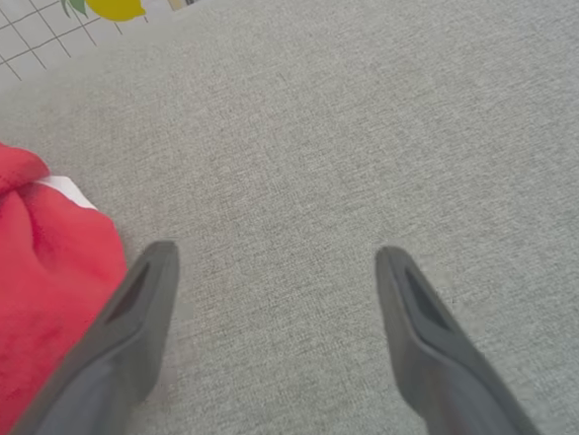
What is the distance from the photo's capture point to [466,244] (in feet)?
0.60

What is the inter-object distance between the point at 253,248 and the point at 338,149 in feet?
0.20

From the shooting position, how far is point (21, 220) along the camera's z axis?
179mm

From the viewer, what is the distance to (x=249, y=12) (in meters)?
0.33

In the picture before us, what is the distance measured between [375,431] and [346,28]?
21.3cm

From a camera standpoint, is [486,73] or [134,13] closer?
[486,73]

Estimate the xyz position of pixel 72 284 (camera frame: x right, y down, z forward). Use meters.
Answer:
(-0.072, 0.022, 0.163)

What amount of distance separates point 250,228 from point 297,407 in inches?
2.95

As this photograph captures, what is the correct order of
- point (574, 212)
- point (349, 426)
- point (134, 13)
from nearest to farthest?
point (349, 426) → point (574, 212) → point (134, 13)

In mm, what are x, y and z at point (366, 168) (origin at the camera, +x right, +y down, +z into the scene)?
(33, -21, 214)

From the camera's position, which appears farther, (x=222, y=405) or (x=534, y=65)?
(x=534, y=65)

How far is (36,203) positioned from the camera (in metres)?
0.20

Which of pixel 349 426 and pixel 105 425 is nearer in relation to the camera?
pixel 105 425

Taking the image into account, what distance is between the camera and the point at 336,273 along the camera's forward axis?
0.616 feet

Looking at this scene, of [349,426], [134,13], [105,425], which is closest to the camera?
[105,425]

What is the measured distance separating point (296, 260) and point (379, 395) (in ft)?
0.19

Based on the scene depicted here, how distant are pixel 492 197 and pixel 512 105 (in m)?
0.05

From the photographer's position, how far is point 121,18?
2.695 ft

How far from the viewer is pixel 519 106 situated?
0.713 feet

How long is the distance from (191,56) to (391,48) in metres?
0.12

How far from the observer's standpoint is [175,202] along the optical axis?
227 mm

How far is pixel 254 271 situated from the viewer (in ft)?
0.64

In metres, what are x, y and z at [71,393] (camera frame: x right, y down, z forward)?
(-0.031, 0.025, 0.069)
